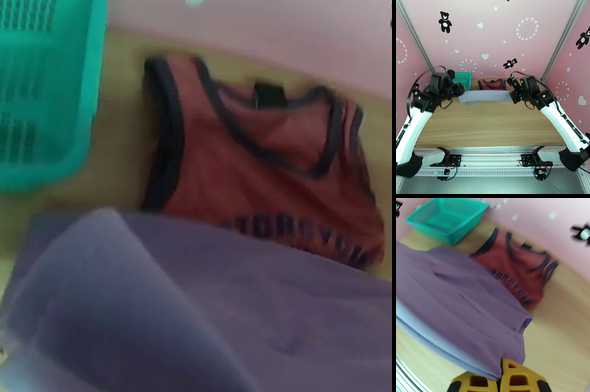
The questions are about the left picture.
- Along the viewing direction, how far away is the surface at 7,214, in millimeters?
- about 458 mm
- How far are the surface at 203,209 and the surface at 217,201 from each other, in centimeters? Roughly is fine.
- about 2 cm
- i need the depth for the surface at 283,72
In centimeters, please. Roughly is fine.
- about 66 cm
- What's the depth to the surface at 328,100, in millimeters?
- about 621 mm
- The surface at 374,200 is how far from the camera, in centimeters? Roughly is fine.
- about 58 cm
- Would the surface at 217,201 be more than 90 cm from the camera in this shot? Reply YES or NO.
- NO
